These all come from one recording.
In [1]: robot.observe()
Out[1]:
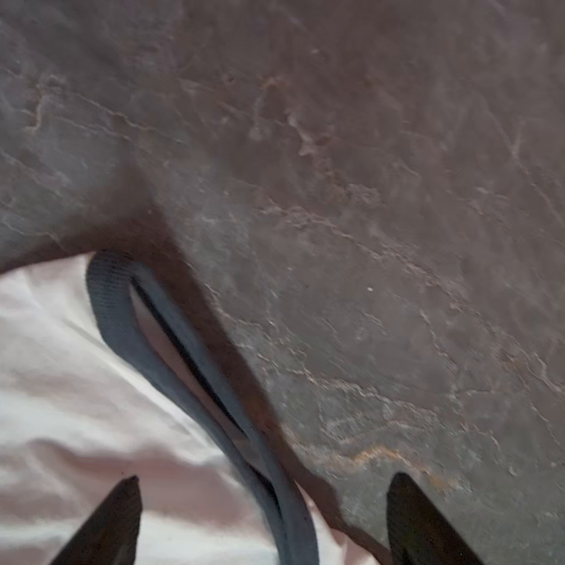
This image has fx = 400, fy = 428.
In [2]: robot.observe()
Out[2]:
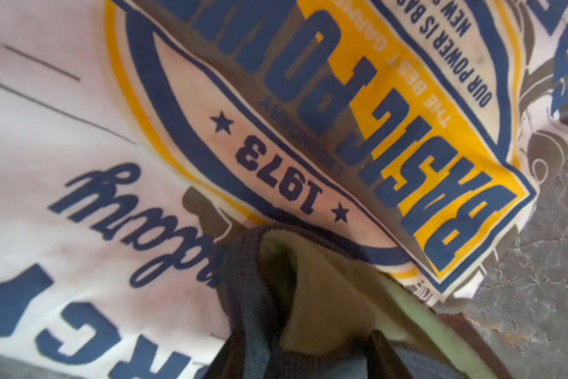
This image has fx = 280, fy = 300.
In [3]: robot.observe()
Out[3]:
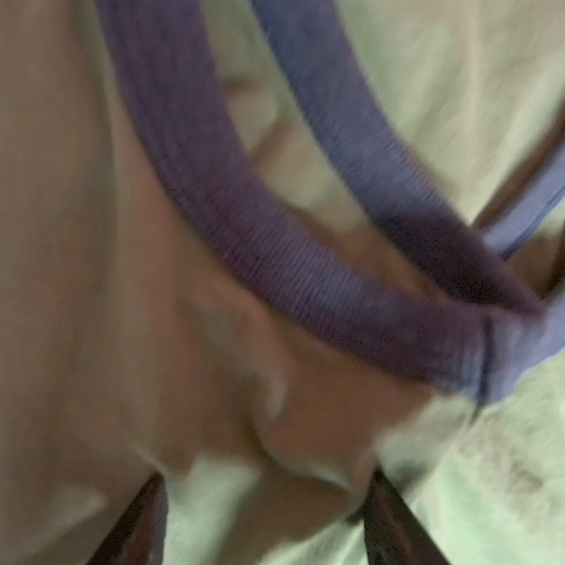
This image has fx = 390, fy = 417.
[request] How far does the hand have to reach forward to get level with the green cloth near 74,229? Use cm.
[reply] 1.6
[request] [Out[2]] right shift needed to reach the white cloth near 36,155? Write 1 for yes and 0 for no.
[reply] 0
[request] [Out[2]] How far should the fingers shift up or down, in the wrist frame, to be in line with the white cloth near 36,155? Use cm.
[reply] up by 5.9
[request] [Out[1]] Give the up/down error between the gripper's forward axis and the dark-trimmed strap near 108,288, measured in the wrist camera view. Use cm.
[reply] up by 1.0
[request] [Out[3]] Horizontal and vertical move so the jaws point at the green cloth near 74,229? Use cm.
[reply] left by 3.9 / up by 5.9
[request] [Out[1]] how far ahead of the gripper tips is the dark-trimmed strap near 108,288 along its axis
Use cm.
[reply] 8.0
